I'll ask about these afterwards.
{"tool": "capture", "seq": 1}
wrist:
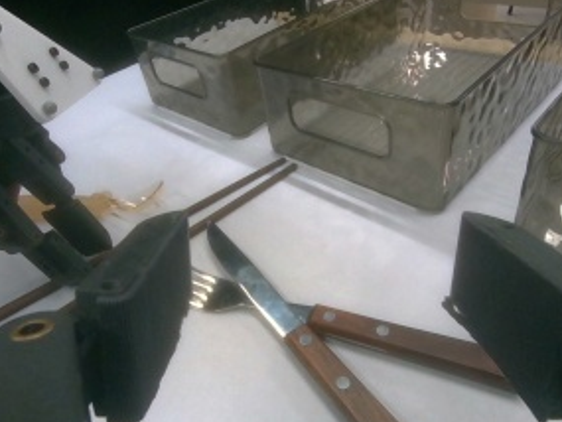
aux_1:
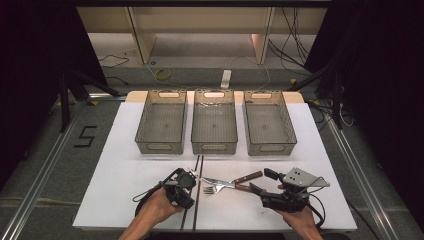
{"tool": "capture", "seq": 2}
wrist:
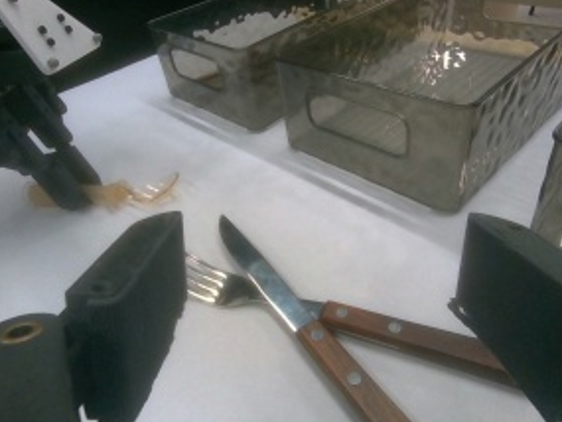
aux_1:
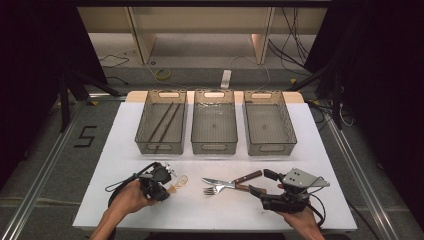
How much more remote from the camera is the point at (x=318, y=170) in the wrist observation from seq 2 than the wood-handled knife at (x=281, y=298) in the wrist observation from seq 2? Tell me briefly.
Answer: The point at (x=318, y=170) in the wrist observation from seq 2 is 9.6 centimeters farther back.
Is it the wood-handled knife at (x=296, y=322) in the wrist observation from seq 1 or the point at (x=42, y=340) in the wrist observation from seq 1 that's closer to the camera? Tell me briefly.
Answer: Closer: the point at (x=42, y=340) in the wrist observation from seq 1
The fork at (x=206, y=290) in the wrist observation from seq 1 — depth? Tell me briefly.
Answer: It's about 24.9 centimeters away.
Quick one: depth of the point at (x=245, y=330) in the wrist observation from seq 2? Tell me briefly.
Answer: It's 22.6 centimeters away.
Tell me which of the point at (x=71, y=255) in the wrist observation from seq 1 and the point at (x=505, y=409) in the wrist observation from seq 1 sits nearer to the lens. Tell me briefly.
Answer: That's the point at (x=505, y=409) in the wrist observation from seq 1.
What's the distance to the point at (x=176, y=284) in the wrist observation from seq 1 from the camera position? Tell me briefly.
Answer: It's roughly 8.8 centimeters from the lens.
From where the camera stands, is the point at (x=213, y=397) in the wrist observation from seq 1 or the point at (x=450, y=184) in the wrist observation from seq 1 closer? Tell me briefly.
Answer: Looks like the point at (x=213, y=397) in the wrist observation from seq 1.
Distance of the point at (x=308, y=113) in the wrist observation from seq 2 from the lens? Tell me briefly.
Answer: 31.1 centimeters.
